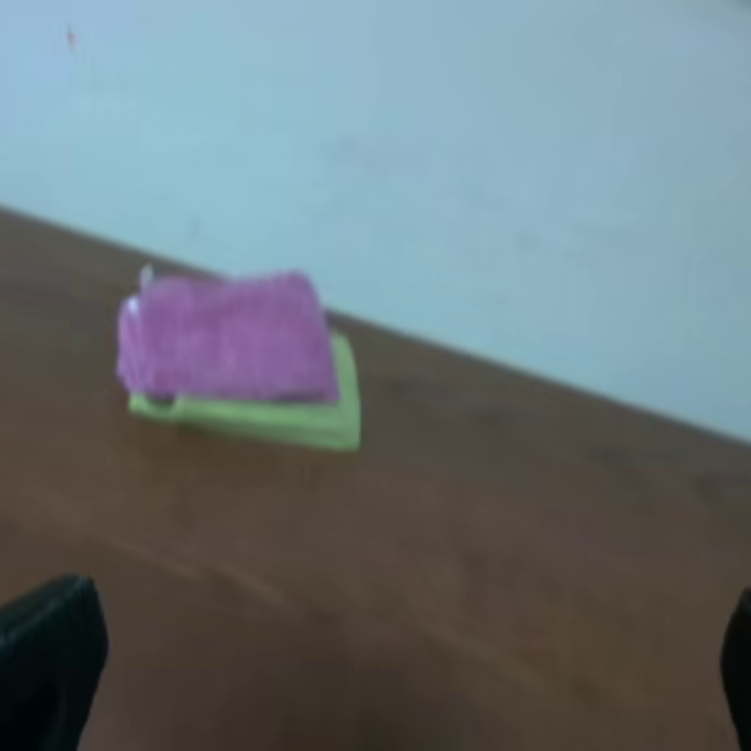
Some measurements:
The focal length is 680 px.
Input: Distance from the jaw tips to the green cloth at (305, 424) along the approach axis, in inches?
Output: 14.2 in
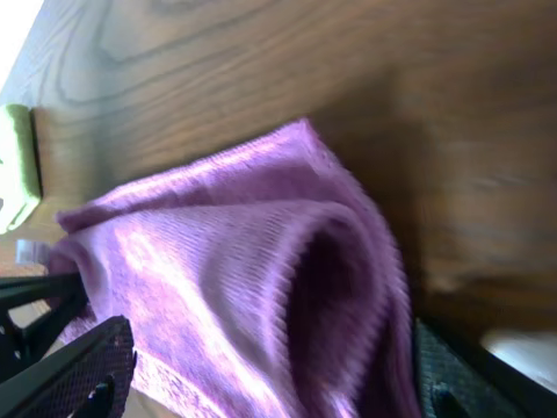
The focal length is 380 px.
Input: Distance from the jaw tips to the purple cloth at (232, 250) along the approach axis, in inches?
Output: 1.0 in
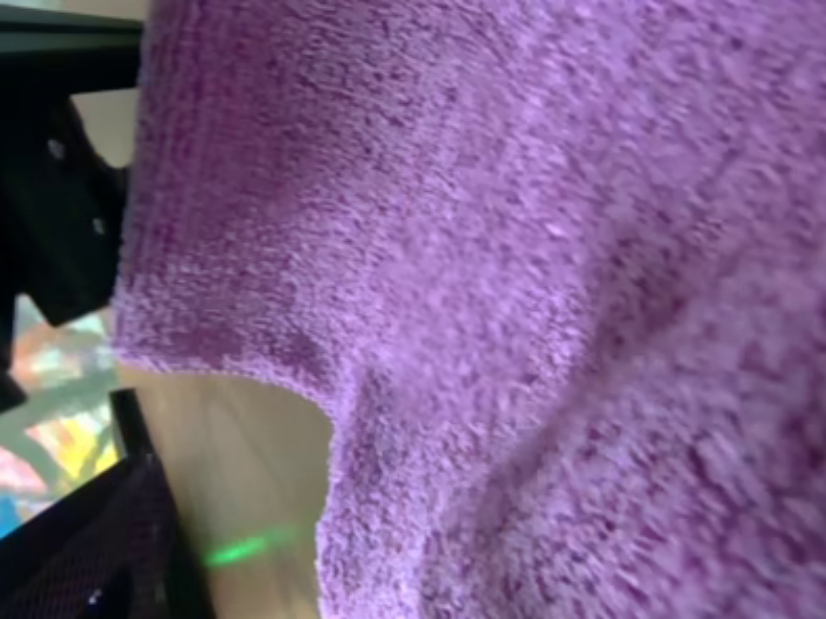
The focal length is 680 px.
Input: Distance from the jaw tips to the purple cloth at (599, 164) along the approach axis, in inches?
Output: 0.8 in
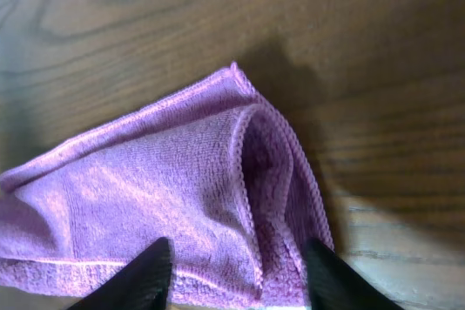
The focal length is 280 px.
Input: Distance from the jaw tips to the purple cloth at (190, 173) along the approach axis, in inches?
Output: 1.4 in
